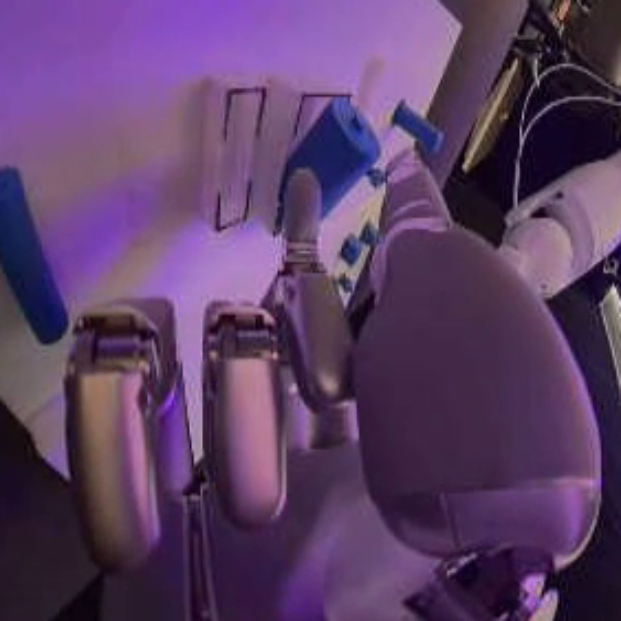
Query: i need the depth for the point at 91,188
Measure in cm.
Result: The point at 91,188 sits about 8.5cm away.
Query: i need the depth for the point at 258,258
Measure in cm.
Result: The point at 258,258 sits about 19.5cm away.
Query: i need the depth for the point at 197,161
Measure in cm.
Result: The point at 197,161 sits about 11.5cm away.
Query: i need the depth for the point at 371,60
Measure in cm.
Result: The point at 371,60 sits about 15.8cm away.
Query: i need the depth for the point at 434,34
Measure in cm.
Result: The point at 434,34 sits about 19.5cm away.
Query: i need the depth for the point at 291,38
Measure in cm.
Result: The point at 291,38 sits about 11.0cm away.
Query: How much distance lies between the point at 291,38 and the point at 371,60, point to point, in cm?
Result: About 7.4cm, straight-line.
